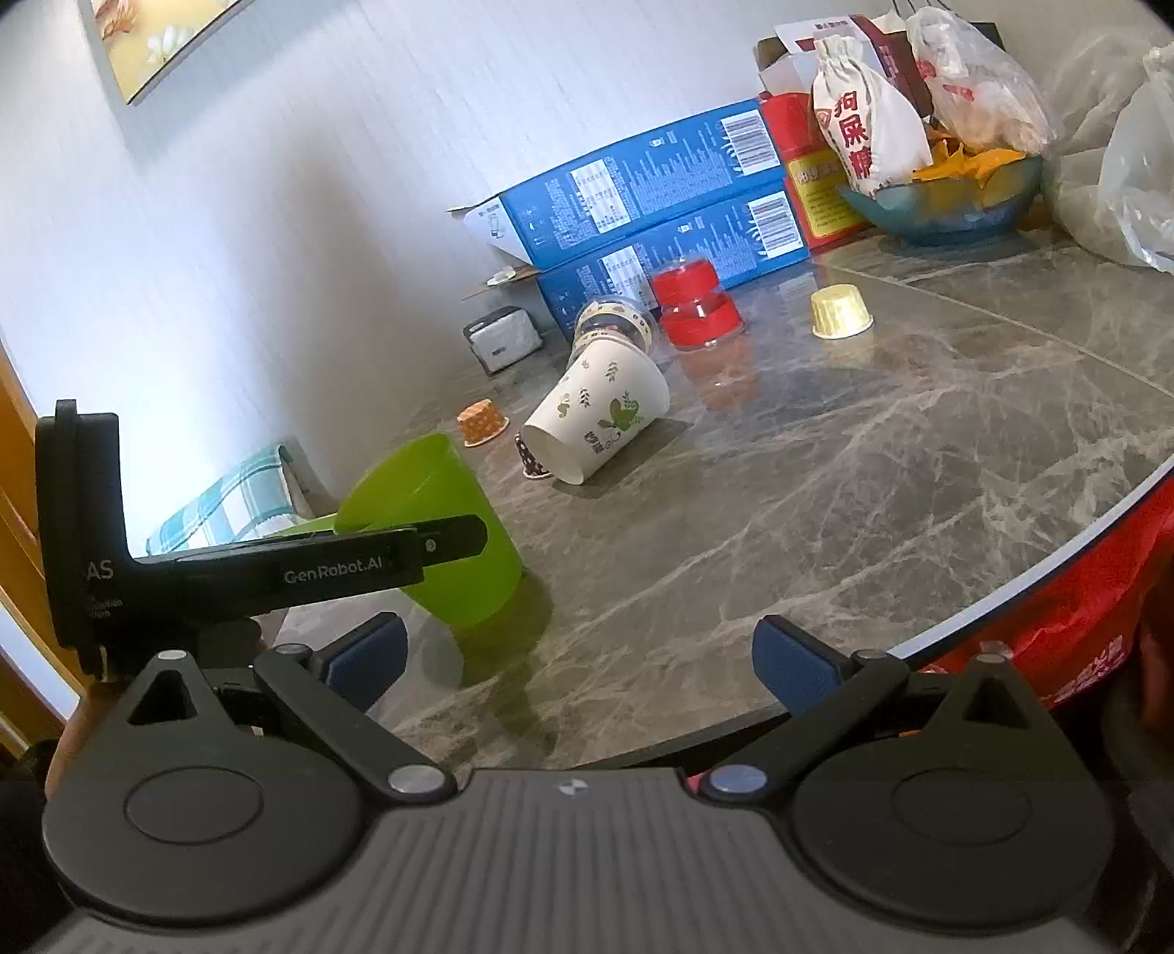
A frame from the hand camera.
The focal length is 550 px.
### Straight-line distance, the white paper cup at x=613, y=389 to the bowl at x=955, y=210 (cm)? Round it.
38 centimeters

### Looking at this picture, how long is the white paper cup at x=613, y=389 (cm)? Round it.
10 centimeters

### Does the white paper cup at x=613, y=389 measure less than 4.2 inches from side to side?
yes

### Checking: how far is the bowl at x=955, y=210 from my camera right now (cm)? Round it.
37 centimeters

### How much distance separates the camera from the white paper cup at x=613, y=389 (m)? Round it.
0.34 meters

